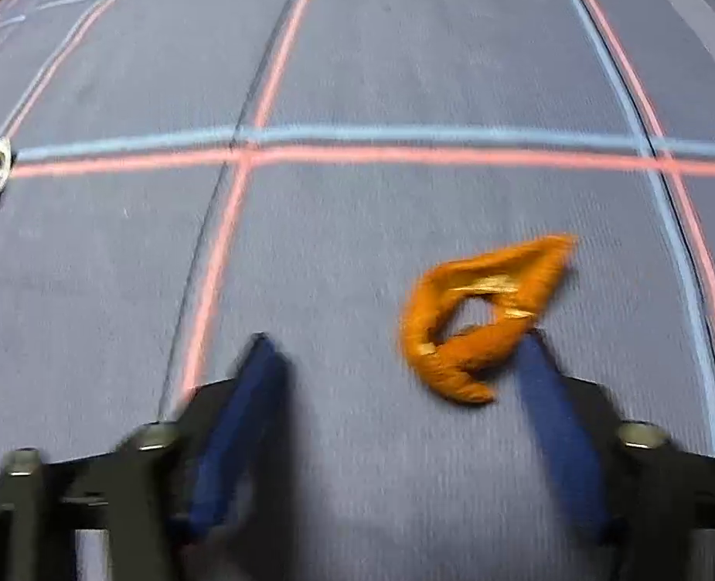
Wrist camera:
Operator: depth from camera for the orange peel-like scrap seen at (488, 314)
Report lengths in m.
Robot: 0.129
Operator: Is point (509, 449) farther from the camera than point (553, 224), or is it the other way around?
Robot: point (553, 224)
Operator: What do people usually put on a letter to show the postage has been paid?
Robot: A stamp
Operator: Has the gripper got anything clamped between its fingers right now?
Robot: No, its fingers are open and nothing is clamped between them.
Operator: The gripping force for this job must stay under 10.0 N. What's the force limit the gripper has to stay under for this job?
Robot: 10.0 N
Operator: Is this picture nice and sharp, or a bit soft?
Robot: It is rather soft and blurry, especially around the fingers at the bottom.
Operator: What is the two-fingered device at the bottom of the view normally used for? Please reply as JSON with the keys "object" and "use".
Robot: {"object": "gripper", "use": "grasping and picking up things"}
